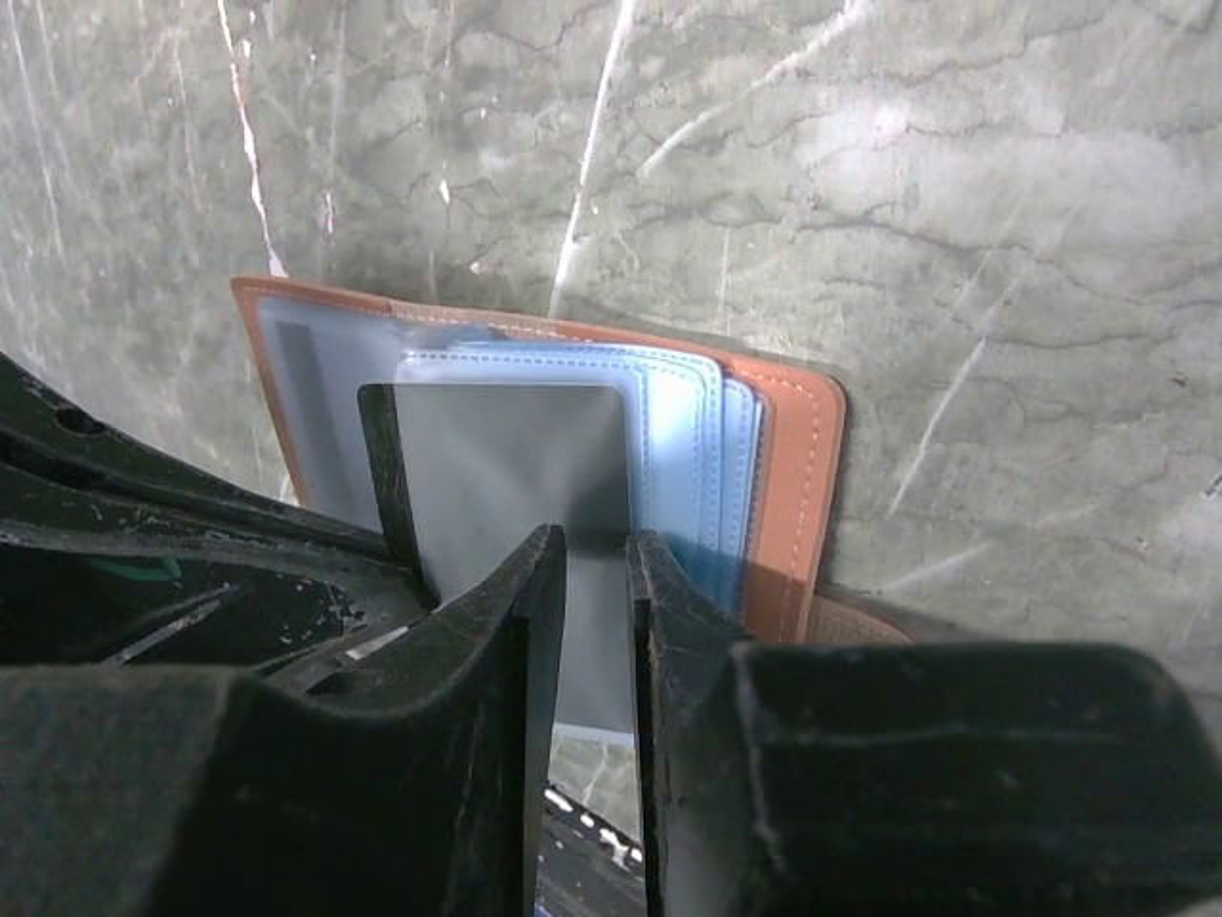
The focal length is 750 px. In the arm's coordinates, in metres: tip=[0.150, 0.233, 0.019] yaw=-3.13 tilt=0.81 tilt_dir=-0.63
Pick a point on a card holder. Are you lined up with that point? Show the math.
Card holder: at (804, 402)
Going straight down, the gripper lands at: (614, 535)
Offset right in the picture ≈ 0.034 m
Offset up in the picture ≈ 0.035 m
Picture right, in the arm's axes = (cos(yaw), sin(yaw)) = (cos(-3.13), sin(-3.13)) = (-1.000, -0.012)
Picture up, in the arm's axes = (-sin(yaw), cos(yaw)) = (0.012, -1.000)
Move = offset right × picture right + offset up × picture up = 0.034 × (-1.000, -0.012) + 0.035 × (0.012, -1.000) = (-0.034, -0.035) m
Goal = tip + move = (0.150, 0.233) + (-0.034, -0.035) = (0.116, 0.198) m
Distance to move = √((-0.034)² + (-0.035)²) = 0.049 m
Lined up (within 0.02 m)? 0.049 ≥ 0.02, so no
